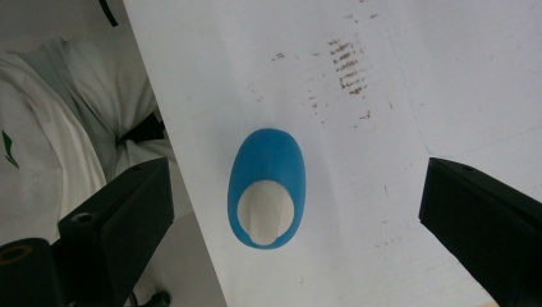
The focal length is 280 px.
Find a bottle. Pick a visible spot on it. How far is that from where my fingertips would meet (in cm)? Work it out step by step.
Where the fingertips would meet: at (292, 169), depth ≈ 11.2 cm
Bottle: at (267, 186), depth ≈ 16.0 cm
Forward = object depth - fingertip depth = 16.0 - 11.2 = 4.8 cm
Right of the fingertips ≈ -1.0 cm
Down from the fingertips ≈ 1.3 cm
Straight-line distance = sqrt(forward^2 + right^2 + down^2) = sqrt(4.8^2 + (-1.0)^2 + 1.3^2) = 5.1 cm
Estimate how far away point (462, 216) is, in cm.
8.0
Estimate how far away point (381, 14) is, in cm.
34.2
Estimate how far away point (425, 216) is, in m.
0.097
